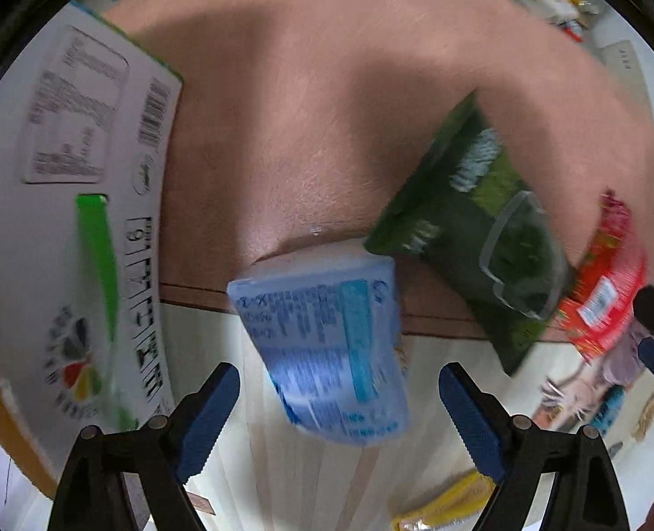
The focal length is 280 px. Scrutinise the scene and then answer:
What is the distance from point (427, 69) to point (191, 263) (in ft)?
0.483

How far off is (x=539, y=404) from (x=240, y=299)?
0.225 m

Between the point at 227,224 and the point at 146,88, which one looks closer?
the point at 146,88

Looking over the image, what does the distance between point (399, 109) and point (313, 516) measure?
319 mm

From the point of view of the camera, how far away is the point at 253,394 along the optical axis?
140 millimetres

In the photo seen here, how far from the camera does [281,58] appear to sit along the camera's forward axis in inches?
3.94

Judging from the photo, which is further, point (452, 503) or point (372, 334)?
point (452, 503)

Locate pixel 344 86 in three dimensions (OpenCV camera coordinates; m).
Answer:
(0.007, -0.080, 0.104)

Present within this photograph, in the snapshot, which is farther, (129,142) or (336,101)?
(336,101)

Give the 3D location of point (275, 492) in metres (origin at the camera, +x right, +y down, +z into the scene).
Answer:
(-0.046, 0.187, 0.168)

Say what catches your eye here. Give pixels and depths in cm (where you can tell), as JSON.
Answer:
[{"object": "green snack bag", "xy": [475, 233]}, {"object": "barcode", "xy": [154, 112]}, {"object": "light blue tissue pack", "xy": [331, 341]}, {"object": "pink rug", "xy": [291, 118], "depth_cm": 10.8}, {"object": "red snack bag", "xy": [604, 288]}, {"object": "yellow packet", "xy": [443, 507], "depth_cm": 15.6}]

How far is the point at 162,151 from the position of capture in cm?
10.5

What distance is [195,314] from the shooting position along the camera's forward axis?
0.130 m

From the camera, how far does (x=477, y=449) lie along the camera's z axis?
0.203 feet

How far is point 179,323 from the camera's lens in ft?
0.428

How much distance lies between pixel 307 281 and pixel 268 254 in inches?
1.53

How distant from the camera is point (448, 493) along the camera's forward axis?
0.165 m

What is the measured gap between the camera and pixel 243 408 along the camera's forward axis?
0.469 ft
